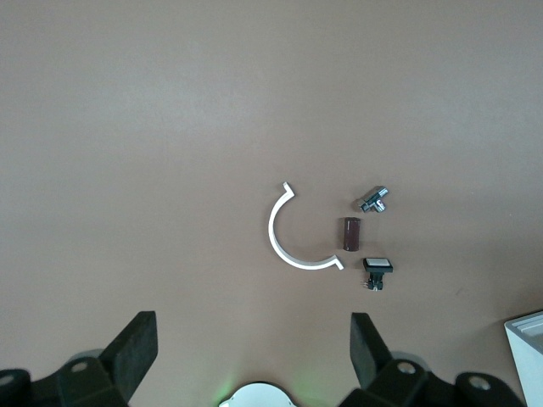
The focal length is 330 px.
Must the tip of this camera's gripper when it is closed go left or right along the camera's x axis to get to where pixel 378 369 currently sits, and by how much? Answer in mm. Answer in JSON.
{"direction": "right", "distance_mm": 47}

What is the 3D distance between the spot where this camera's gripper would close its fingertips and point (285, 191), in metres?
0.479

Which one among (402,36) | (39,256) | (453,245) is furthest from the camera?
(39,256)

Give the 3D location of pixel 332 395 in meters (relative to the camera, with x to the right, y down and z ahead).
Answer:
(0.127, 0.412, 0.714)

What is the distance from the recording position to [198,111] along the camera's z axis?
2.011ft

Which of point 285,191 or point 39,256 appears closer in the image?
point 285,191

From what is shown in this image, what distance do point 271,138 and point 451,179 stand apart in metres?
0.347

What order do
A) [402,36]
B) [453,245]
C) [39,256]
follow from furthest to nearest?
[39,256] → [453,245] → [402,36]

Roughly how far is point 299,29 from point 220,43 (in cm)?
14.3

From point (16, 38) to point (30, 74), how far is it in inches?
2.51

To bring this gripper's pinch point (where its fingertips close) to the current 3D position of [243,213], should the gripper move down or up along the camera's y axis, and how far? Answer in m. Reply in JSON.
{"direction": "up", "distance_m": 0.050}

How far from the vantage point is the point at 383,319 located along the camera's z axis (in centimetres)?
67.3

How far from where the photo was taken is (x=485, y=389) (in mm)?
93

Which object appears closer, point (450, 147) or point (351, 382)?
point (450, 147)

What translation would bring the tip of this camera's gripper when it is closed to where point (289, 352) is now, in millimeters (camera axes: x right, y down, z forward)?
(43, 248, 535)

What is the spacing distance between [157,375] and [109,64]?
0.653 m

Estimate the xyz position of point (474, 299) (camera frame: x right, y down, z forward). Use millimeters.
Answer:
(403, 186, 656)

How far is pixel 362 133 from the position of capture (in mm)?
606

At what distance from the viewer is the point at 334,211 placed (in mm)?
636

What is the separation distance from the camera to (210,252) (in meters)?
0.665

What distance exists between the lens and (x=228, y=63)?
59.4 centimetres

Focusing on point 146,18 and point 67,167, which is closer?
point 146,18

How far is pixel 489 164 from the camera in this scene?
0.605 metres

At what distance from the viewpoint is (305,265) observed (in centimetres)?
63.9

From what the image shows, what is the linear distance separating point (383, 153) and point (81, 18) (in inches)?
23.85

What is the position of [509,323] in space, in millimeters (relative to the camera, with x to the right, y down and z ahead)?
(465, 230, 645)

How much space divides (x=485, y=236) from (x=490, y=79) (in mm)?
291
